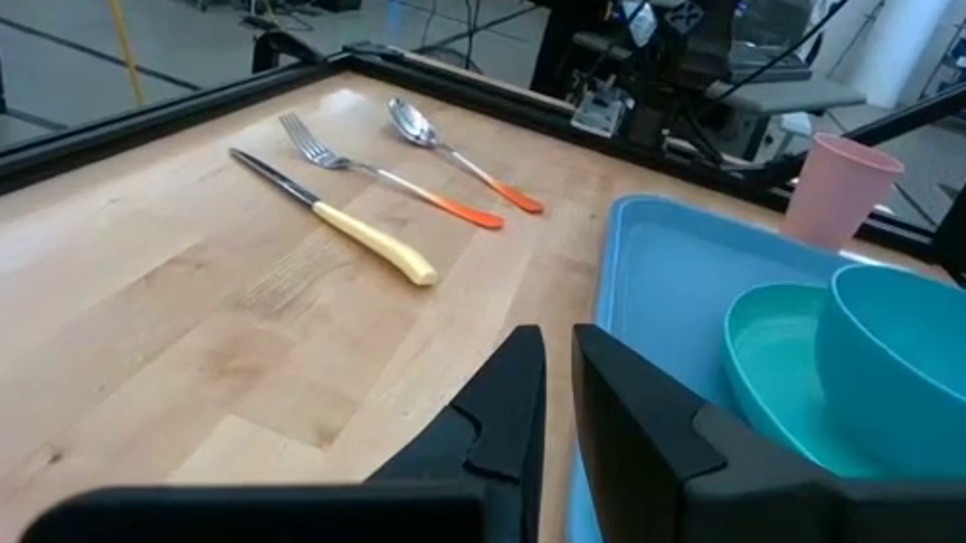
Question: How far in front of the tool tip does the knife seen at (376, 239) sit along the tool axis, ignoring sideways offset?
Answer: 309 mm

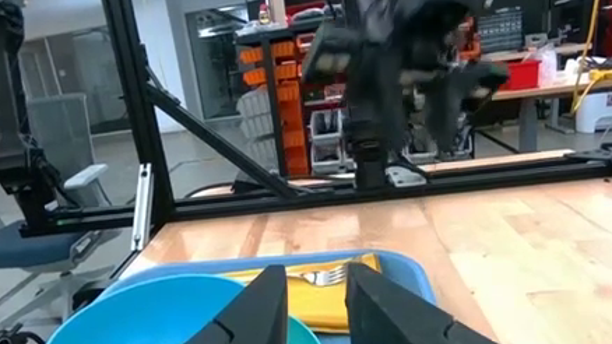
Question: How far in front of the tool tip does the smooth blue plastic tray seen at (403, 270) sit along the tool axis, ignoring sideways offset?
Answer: 322 mm

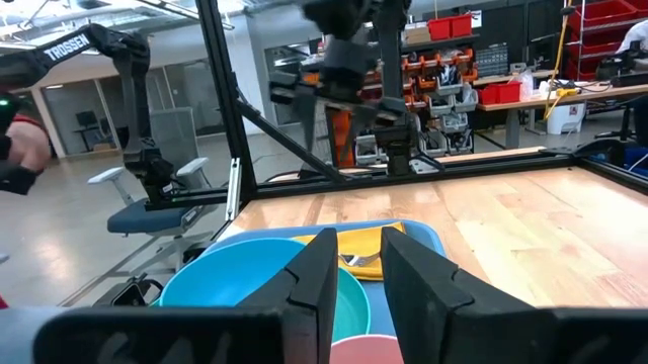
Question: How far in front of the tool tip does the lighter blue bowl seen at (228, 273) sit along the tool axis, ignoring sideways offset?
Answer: 220 mm

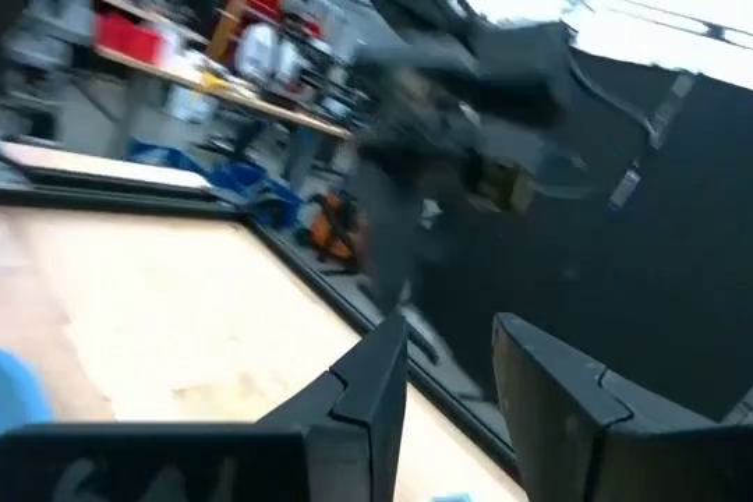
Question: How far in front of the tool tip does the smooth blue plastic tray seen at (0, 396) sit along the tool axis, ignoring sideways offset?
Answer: 138 mm

